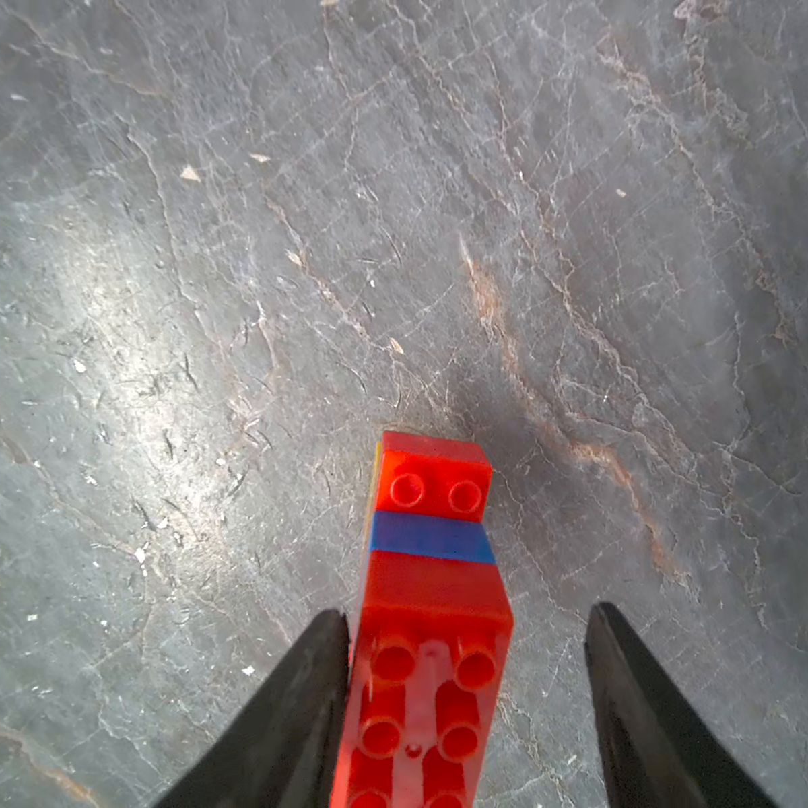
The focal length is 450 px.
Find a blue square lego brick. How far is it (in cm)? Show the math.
Pixel: (409, 534)
Endpoints: (371, 529), (489, 543)
Size in pixels = √((489 − 371)² + (543 − 529)²) = 119 px
Physical size ≈ 3.0 cm
Distance from the camera = focal length × physical size / size in pixels = 450 × 3.0 / 119 = 11.3 cm
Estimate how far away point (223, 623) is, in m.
0.186
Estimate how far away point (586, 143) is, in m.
0.169
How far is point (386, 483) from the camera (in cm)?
11.8
